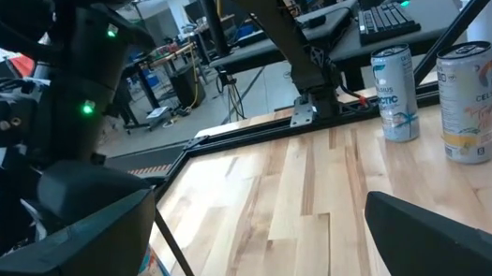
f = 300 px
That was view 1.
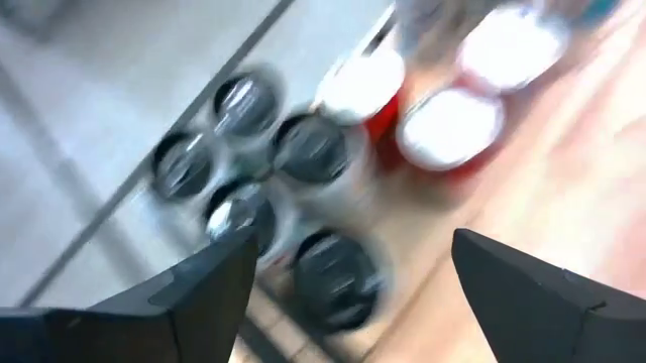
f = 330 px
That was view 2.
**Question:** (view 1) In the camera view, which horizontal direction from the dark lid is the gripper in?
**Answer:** Left.

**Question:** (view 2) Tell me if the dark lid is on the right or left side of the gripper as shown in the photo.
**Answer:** Left.

